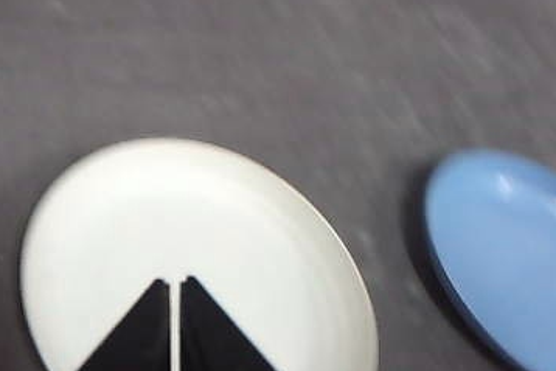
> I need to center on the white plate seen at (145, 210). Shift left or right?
For the white plate seen at (145, 210), it's left.
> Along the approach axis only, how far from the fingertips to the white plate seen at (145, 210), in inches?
Approx. 11.0 in.
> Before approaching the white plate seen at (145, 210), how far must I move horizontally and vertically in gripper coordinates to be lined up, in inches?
It's 0.8 in left and 4.9 in down.
